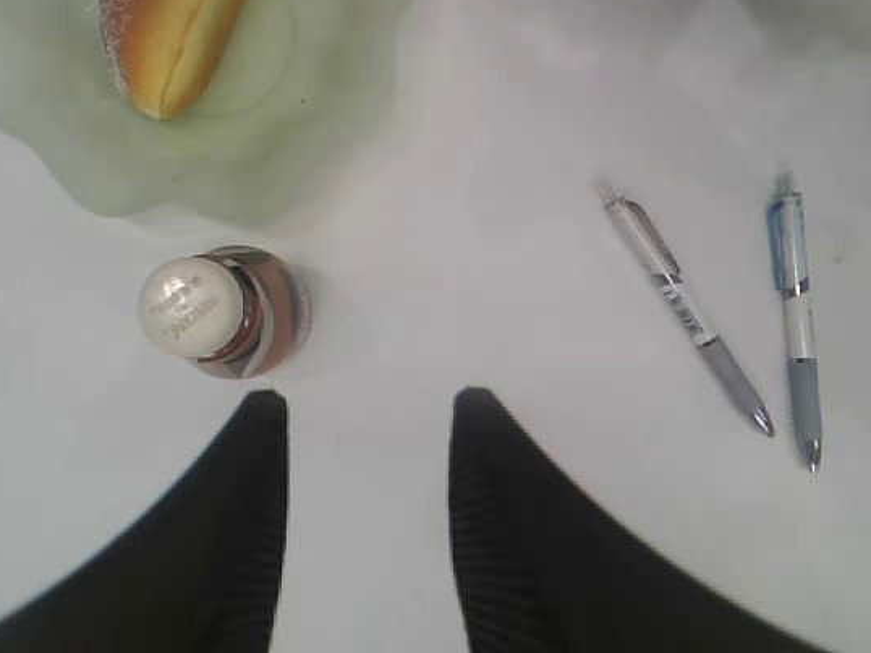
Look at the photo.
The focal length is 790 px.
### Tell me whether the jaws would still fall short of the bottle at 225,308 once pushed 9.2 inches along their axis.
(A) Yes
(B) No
(B)

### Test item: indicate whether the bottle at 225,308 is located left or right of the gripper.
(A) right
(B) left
(B)

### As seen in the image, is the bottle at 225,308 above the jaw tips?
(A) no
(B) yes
(B)

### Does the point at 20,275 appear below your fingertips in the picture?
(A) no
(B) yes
(A)

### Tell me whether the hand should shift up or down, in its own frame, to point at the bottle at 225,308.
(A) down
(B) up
(A)

